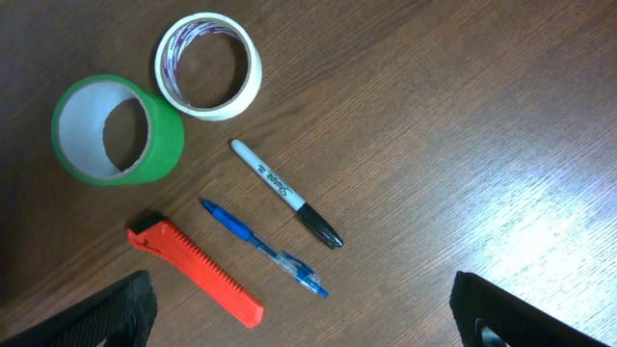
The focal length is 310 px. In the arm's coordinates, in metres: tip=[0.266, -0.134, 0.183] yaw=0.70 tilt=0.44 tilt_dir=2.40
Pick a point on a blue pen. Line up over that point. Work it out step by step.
Blue pen: pixel (292, 265)
Going straight down, the gripper lands at: (319, 214)
Gap right in the image ≈ -0.025 m
Gap up in the image ≈ -0.048 m
Image right, in the arm's axes = (cos(yaw), sin(yaw)) = (cos(0.70), sin(0.70)) = (0.765, 0.644)
Image up, in the arm's axes = (-sin(yaw), cos(yaw)) = (-0.644, 0.765)
Move = gap right × image right + gap up × image up = -0.025 × (0.765, 0.644) + (-0.048) × (-0.644, 0.765) = (0.012, -0.053) m
Goal = tip + move = (0.266, -0.134) + (0.012, -0.053) = (0.278, -0.187) m
Distance to move = √(0.012² + (-0.053)²) = 0.054 m
Lined up before the move (within 0.02 m)? 0.054 ≥ 0.02, so no
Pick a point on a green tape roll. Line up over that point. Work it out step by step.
Green tape roll: pixel (91, 99)
Going straight down, the gripper lands at: (319, 214)
Gap right in the image ≈ -0.198 m
Gap up in the image ≈ 0.099 m
Image right, in the arm's axes = (cos(yaw), sin(yaw)) = (cos(0.70), sin(0.70)) = (0.765, 0.644)
Image up, in the arm's axes = (-sin(yaw), cos(yaw)) = (-0.644, 0.765)
Move = gap right × image right + gap up × image up = -0.198 × (0.765, 0.644) + 0.099 × (-0.644, 0.765) = (-0.215, -0.052) m
Goal = tip + move = (0.266, -0.134) + (-0.215, -0.052) = (0.051, -0.186) m
Distance to move = √((-0.215)² + (-0.052)²) = 0.221 m
Lined up before the move (within 0.02 m)? 0.221 ≥ 0.02, so no
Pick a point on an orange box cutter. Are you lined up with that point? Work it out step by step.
Orange box cutter: pixel (155, 236)
Going straight down, the gripper lands at: (319, 214)
Gap right in the image ≈ -0.149 m
Gap up in the image ≈ -0.022 m
Image right, in the arm's axes = (cos(yaw), sin(yaw)) = (cos(0.70), sin(0.70)) = (0.765, 0.644)
Image up, in the arm's axes = (-sin(yaw), cos(yaw)) = (-0.644, 0.765)
Move = gap right × image right + gap up × image up = -0.149 × (0.765, 0.644) + (-0.022) × (-0.644, 0.765) = (-0.100, -0.113) m
Goal = tip + move = (0.266, -0.134) + (-0.100, -0.113) = (0.166, -0.247) m
Distance to move = √((-0.100)² + (-0.113)²) = 0.151 m
Lined up (within 0.02 m)? 0.151 ≥ 0.02, so no
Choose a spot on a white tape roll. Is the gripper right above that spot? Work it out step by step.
White tape roll: pixel (204, 23)
Going straight down, the gripper lands at: (319, 214)
Gap right in the image ≈ -0.102 m
Gap up in the image ≈ 0.169 m
Image right, in the arm's axes = (cos(yaw), sin(yaw)) = (cos(0.70), sin(0.70)) = (0.765, 0.644)
Image up, in the arm's axes = (-sin(yaw), cos(yaw)) = (-0.644, 0.765)
Move = gap right × image right + gap up × image up = -0.102 × (0.765, 0.644) + 0.169 × (-0.644, 0.765) = (-0.187, 0.064) m
Goal = tip + move = (0.266, -0.134) + (-0.187, 0.064) = (0.079, -0.070) m
Distance to move = √((-0.187)² + 0.064²) = 0.198 m
Lined up (within 0.02 m)? 0.198 ≥ 0.02, so no
